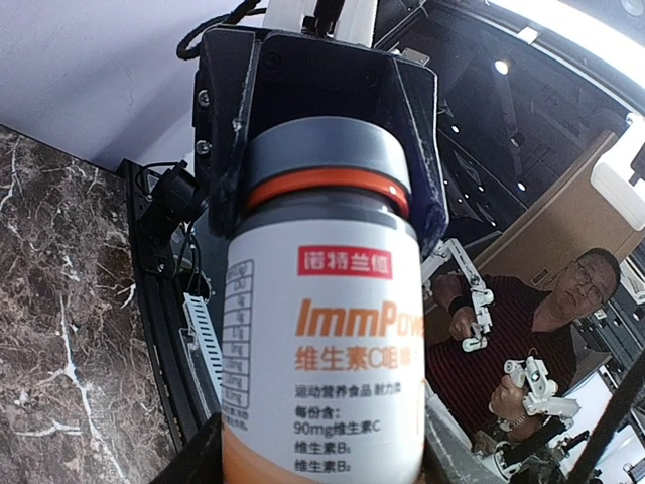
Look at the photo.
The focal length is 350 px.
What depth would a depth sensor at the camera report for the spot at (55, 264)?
It's 361 millimeters away.
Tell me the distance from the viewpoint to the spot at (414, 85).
It's 116 millimeters away.
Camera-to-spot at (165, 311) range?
That's 475 millimeters.
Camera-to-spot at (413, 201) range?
The camera is 97 millimeters from the spot at (413, 201).
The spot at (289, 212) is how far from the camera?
It's about 72 millimeters away.
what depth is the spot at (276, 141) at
Its depth is about 80 millimeters.
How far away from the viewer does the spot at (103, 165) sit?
The camera is 635 millimeters from the spot at (103, 165).
